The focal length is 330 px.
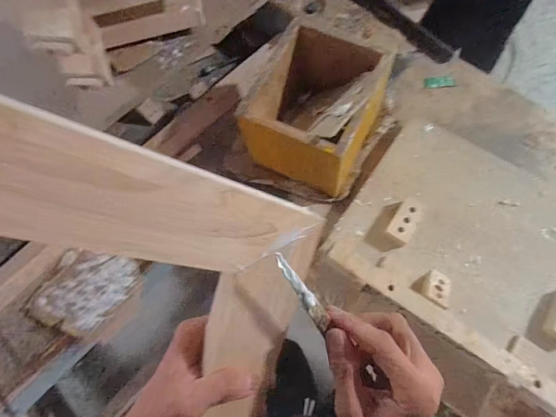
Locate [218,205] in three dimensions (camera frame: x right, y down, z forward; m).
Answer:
(-0.035, -0.002, 0.200)

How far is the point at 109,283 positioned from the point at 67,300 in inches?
3.00

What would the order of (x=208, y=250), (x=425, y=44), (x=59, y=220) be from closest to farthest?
(x=59, y=220) → (x=208, y=250) → (x=425, y=44)

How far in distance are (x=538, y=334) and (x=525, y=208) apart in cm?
20.2

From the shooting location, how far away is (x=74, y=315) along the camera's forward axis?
1.961ft

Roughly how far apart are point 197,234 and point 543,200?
60.7cm

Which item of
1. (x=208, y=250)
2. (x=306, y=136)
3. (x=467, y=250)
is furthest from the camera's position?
(x=467, y=250)

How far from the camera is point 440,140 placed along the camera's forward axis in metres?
0.602

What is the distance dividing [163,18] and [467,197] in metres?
0.627

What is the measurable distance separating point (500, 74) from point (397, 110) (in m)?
1.377

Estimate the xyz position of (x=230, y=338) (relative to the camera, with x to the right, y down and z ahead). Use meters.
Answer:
(-0.032, 0.089, 0.231)

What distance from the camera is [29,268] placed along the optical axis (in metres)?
0.614

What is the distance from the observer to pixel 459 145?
23.40 inches

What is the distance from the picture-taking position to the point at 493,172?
0.571 meters

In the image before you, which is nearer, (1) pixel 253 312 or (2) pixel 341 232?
(1) pixel 253 312

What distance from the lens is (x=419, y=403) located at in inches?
8.08

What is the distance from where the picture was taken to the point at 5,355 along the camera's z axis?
23.79 inches

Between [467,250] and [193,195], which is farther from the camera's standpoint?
[467,250]

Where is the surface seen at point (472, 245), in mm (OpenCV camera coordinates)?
(325, 62, 537)

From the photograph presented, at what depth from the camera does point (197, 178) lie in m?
0.191

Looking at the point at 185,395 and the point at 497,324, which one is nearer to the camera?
the point at 185,395

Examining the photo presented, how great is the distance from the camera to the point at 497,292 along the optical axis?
0.508 m

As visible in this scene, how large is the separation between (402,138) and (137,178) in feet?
1.815
